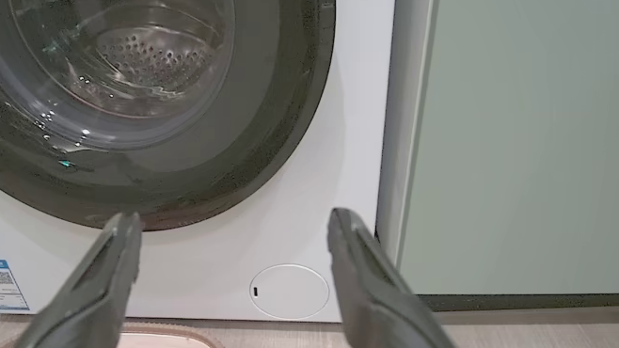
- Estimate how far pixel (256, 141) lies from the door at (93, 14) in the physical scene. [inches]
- 9.0 inches.
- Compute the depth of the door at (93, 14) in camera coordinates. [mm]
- 466 millimeters.
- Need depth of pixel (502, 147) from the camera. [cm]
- 55.6 centimeters.
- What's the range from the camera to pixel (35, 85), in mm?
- 502 millimeters.
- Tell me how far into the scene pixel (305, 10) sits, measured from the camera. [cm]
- 41.3 centimeters.
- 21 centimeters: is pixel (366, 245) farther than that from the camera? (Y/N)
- N.
